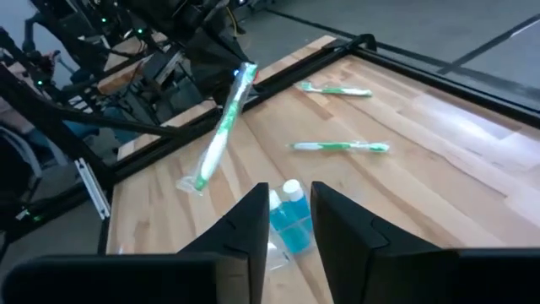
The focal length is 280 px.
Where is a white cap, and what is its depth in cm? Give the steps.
Location: (293, 190)
Opposite edges: (287, 181), (300, 198)
Size in pixels = √((300 − 287)² + (198 − 181)²) = 21 px
Actual size ≈ 2.8 cm
Distance from the camera = focal length × actual size ÷ size in pixels = 280 × 2.8 ÷ 21 = 37.3 cm
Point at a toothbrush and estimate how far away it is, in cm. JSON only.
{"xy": [355, 92], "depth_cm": 60.5}
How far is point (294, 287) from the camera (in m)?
0.358
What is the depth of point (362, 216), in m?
0.075
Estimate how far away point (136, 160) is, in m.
0.731
